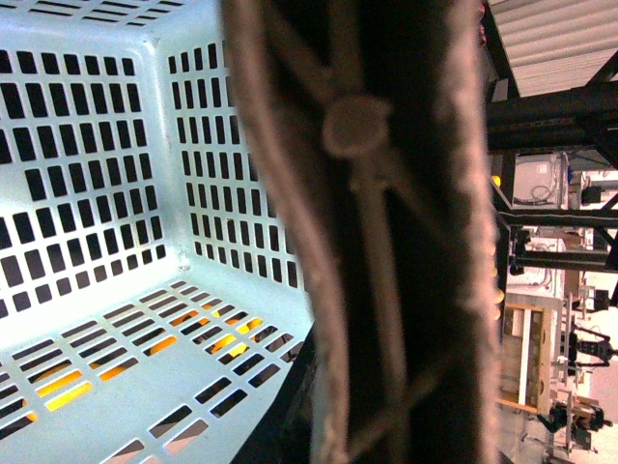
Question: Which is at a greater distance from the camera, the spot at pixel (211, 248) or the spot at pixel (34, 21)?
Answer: Looks like the spot at pixel (211, 248).

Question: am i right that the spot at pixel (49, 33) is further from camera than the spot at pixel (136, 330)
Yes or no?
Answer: no

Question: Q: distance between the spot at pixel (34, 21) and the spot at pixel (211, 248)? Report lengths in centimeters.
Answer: Close to 18.9 centimeters.

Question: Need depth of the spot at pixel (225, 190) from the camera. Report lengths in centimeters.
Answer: Roughly 30.6 centimeters from the viewpoint.

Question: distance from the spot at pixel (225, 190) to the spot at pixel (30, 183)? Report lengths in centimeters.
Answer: I get 13.0 centimeters.

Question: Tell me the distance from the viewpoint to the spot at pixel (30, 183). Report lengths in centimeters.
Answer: Roughly 25.4 centimeters.

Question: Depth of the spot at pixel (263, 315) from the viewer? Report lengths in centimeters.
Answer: Approximately 29.1 centimeters.

